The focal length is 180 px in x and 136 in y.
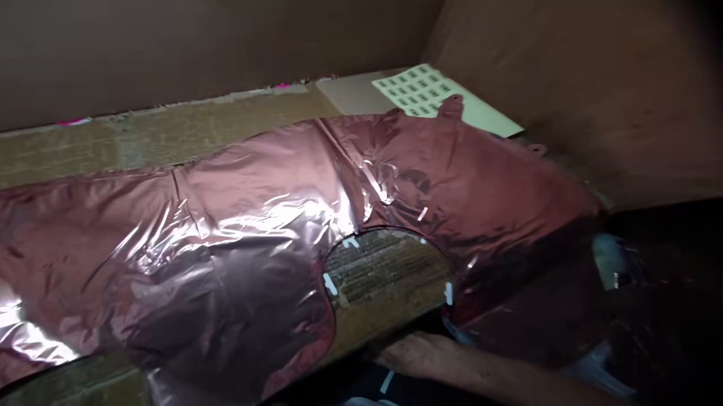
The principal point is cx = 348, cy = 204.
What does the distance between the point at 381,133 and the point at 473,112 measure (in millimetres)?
202

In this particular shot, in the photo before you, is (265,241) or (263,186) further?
(263,186)

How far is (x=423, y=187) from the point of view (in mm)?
281

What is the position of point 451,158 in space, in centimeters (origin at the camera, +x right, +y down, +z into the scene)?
(17.9, -10.6, 31.0)

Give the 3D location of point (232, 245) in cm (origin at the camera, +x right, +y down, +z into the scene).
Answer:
(-14.8, 7.0, 22.8)

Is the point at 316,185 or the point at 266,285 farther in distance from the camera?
the point at 316,185

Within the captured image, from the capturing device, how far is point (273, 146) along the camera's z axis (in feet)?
0.97

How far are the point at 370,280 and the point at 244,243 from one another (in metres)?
0.17

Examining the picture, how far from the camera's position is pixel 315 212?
0.823 ft

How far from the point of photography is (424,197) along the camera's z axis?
0.27 meters

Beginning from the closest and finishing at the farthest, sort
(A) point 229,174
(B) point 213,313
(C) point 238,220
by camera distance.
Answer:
(B) point 213,313, (C) point 238,220, (A) point 229,174

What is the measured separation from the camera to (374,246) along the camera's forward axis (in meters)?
0.24

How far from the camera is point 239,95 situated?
1.166 feet

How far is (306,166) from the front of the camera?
28.0 cm

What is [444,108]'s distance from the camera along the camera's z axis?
1.202 feet

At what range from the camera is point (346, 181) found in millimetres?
273

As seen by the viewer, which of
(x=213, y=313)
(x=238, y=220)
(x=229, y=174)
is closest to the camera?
(x=213, y=313)

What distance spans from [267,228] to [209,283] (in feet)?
0.33

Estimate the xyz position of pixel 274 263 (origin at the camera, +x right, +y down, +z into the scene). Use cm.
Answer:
(-9.2, 9.7, 22.1)

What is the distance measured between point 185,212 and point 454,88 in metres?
0.58

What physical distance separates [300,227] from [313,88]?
39.5 centimetres

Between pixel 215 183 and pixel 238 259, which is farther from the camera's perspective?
pixel 215 183

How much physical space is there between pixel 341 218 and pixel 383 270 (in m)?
0.10
